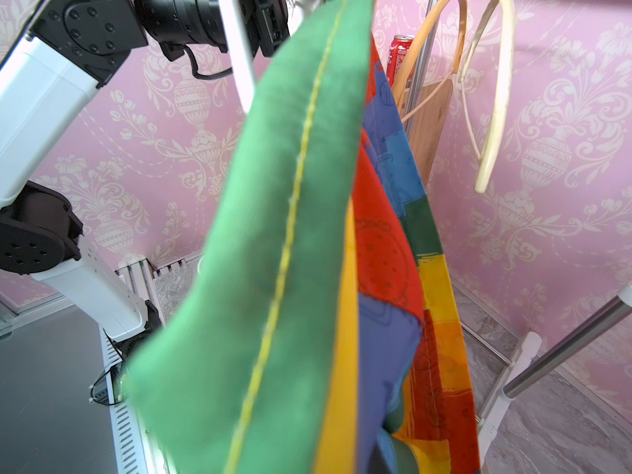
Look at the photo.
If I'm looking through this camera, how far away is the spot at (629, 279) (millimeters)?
Its depth is about 462 millimeters.
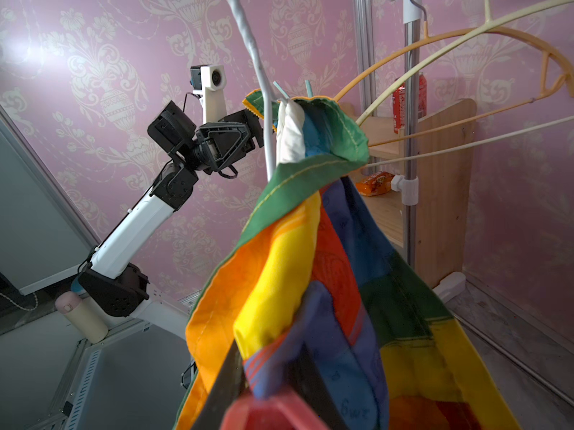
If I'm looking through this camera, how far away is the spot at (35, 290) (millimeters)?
Its depth is about 763 millimeters.
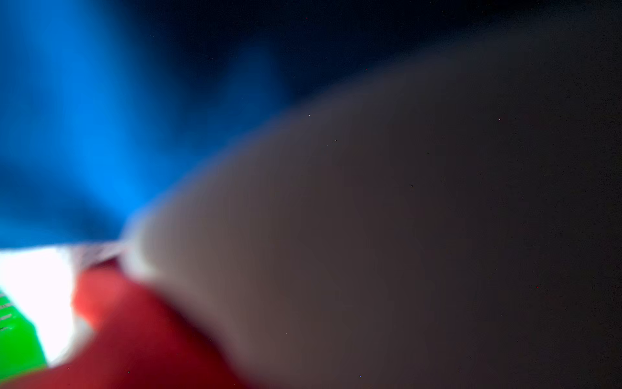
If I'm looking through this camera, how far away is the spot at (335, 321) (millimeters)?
Its depth is about 83 millimeters.
